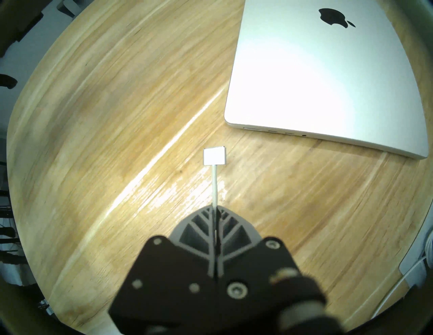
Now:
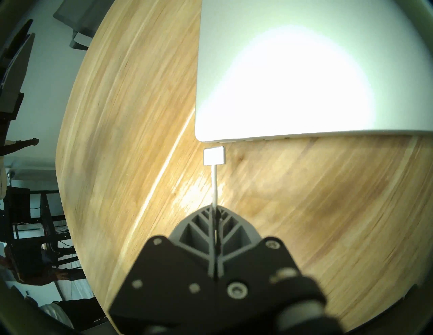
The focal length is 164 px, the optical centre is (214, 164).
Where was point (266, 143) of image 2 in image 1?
[284, 137]
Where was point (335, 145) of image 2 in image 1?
[333, 149]
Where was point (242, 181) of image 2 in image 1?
[259, 166]
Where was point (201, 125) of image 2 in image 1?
[232, 108]
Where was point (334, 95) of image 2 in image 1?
[342, 113]
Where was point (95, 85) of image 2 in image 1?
[86, 44]
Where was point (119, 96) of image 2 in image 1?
[121, 60]
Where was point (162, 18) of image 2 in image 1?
[191, 4]
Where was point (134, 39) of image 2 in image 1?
[152, 12]
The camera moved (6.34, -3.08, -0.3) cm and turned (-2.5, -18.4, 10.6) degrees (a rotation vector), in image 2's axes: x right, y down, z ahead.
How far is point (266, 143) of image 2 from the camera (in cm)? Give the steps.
In image 1: (284, 137)
Lens distortion: small
With the camera's turn undone = (284, 137) rotated by (2.5, 18.4, -10.6) degrees = (351, 102)
Disparity in x = 351 - 266 = 85 px
Pixels from centre = 351 - 214 = 137 px
Depth = (focal length × move right - pixels from centre × move ahead) / disparity = (164 × 6.34 - 137 × (-0.3)) / 85 = (1039.76 - (-41.1)) / 85 = 1080.86 / 85 = 12.7 cm
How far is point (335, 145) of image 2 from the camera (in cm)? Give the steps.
In image 1: (333, 149)
Lens distortion: too large to triangulate
Depth by eye ≈ 10.2 cm
